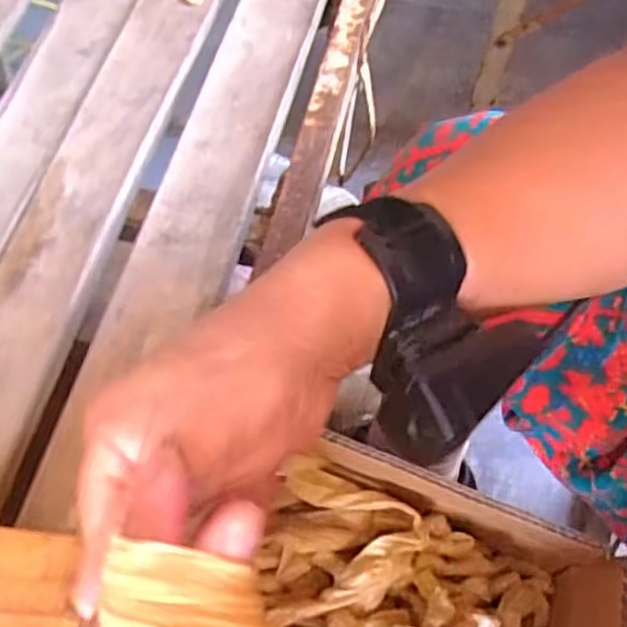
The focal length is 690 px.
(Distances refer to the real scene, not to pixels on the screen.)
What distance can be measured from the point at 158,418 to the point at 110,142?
10.91 inches

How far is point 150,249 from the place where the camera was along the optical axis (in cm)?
39.9

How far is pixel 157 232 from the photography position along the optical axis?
1.317ft

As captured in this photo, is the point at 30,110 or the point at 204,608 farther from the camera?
the point at 30,110

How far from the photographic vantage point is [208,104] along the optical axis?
0.45m

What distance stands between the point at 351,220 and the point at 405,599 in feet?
1.17

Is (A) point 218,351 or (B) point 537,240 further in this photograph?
(B) point 537,240

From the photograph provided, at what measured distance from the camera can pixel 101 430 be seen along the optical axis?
21.8 cm

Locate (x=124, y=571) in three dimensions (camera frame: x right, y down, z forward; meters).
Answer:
(-0.047, 0.065, 0.171)

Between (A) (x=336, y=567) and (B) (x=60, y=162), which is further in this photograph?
(A) (x=336, y=567)

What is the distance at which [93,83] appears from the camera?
1.483 ft

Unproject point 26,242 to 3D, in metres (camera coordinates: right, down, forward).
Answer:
(-0.172, -0.043, 0.400)

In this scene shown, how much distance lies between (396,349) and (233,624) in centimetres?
12.4

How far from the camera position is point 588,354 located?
14.31 inches

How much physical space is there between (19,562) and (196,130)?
0.891ft

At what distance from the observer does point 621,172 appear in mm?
288

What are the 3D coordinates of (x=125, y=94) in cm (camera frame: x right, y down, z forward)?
(-12.6, -14.6, 45.0)

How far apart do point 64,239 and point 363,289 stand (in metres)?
0.23

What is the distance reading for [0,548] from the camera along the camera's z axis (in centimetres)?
29.9

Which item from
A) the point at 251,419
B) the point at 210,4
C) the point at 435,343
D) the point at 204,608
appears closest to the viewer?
the point at 204,608

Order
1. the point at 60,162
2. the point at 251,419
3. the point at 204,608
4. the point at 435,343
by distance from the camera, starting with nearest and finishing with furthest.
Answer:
the point at 204,608
the point at 251,419
the point at 435,343
the point at 60,162

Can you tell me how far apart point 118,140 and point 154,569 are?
12.95 inches

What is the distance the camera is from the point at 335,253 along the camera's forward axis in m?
0.25
